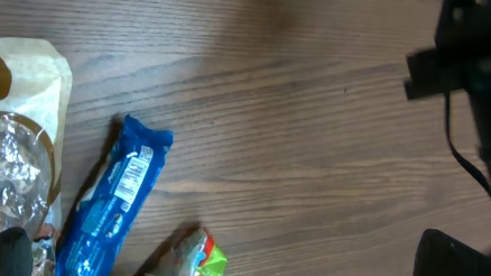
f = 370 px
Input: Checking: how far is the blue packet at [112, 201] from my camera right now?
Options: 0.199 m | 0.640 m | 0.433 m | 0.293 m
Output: 0.293 m
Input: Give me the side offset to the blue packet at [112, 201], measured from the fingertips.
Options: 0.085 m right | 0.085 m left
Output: 0.085 m left
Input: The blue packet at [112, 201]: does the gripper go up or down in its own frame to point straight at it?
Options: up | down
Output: down
